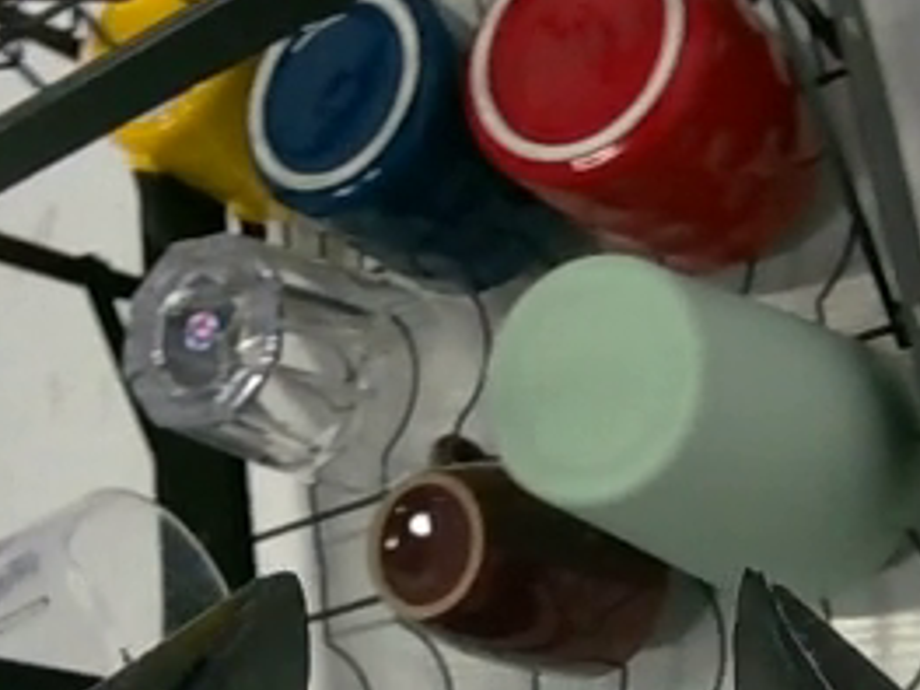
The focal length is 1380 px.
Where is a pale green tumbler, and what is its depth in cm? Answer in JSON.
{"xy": [732, 436], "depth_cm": 31.8}
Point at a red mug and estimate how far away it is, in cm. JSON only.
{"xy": [631, 92], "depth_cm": 38.2}
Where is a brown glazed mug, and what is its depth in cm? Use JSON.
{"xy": [508, 576], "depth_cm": 38.6}
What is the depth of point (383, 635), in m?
0.53
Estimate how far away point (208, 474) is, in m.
0.53
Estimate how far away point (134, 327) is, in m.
0.47
